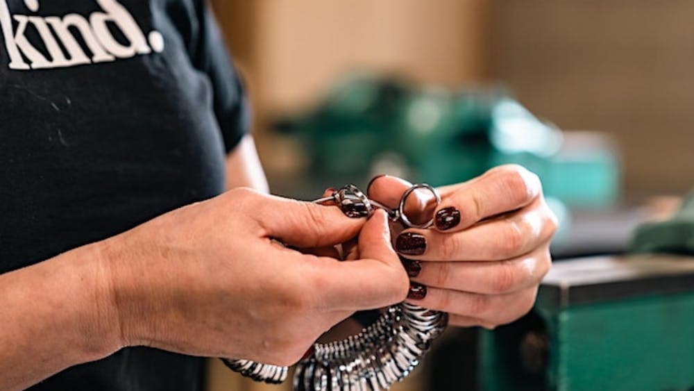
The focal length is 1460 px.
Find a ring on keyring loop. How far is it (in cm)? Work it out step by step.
Location: (405, 199)
Opposite edges: (407, 226), (427, 185)
Size in pixels = √((427 − 407)² + (226 − 185)²) = 46 px
Actual size ≈ 2.1 cm
Distance = focal length × actual size ÷ size in pixels = 1460 × 2.1 ÷ 46 = 66.7 cm
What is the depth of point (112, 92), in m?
0.72
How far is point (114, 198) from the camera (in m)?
0.71
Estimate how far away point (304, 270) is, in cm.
59.0
